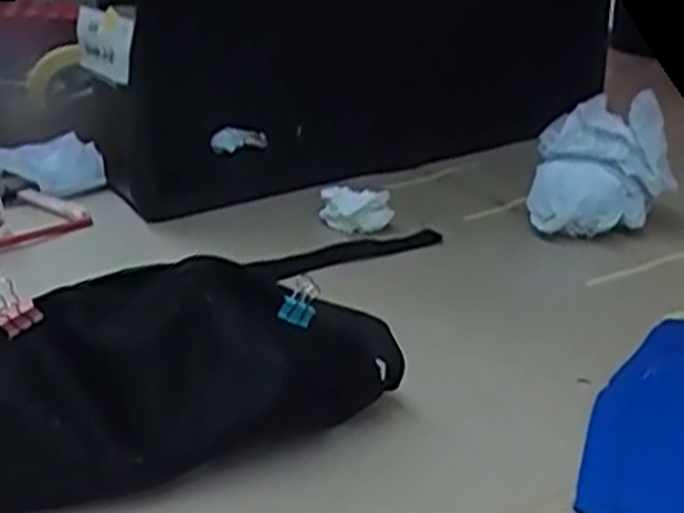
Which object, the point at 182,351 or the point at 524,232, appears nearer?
the point at 182,351

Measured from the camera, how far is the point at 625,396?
0.52 meters

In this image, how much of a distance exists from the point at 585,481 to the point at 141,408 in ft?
0.76

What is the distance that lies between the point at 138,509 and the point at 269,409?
0.281 feet

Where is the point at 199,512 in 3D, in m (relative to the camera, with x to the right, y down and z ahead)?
(-0.073, 0.130, 0.449)

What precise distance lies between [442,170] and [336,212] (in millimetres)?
207

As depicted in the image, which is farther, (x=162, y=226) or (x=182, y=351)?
(x=162, y=226)

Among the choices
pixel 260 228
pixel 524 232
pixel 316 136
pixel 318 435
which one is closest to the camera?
pixel 318 435

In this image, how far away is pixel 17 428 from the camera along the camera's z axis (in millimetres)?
445

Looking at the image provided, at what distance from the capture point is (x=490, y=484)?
459 millimetres

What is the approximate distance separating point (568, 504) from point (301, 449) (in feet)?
0.48

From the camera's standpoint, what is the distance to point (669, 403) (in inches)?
19.86

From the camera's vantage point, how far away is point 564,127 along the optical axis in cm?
76.4

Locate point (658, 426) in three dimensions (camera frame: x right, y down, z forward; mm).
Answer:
(175, 94, 489)

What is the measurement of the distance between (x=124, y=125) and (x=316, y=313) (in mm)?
416

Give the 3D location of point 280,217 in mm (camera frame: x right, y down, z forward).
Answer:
(-65, -41, 923)

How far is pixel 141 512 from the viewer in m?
0.45

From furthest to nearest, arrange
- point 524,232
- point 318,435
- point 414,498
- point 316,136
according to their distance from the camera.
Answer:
point 316,136, point 524,232, point 318,435, point 414,498

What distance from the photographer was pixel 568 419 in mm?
514

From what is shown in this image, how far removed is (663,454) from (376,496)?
0.15 m

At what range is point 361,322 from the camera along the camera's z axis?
1.702 ft

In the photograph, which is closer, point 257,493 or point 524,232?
point 257,493

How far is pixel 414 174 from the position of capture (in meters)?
0.93
